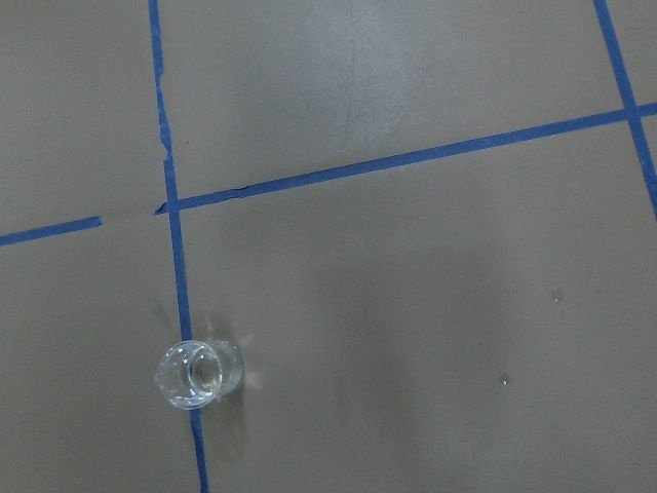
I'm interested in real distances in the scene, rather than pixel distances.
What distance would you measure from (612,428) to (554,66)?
29.6cm

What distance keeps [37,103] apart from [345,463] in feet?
1.464

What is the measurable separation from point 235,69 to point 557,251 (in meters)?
0.326

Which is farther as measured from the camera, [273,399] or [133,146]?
[133,146]

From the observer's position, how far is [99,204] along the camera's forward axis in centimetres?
44.4

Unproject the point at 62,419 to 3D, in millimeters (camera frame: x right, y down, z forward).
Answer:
(-237, 155, 419)

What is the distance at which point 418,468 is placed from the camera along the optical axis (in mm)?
374

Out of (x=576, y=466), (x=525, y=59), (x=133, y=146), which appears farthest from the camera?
(x=133, y=146)

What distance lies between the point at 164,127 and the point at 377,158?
202 millimetres

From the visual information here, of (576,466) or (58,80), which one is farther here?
(58,80)

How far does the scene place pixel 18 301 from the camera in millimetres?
441

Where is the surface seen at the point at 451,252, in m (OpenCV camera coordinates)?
(0.101, 0.006, 0.394)

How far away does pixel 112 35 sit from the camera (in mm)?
468

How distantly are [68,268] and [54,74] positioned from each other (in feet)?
0.646

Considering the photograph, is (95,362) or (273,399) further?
(95,362)

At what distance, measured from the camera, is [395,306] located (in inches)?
15.50

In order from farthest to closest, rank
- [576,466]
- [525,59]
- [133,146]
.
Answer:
[133,146] > [525,59] > [576,466]

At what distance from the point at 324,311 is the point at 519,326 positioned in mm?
158

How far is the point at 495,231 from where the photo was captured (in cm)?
39.1

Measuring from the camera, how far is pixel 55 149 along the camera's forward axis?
45.9 cm

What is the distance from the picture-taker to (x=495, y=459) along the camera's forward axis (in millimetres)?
367

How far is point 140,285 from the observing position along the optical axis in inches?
16.81

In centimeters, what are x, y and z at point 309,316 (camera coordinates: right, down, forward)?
(-1.7, 6.1, 40.2)
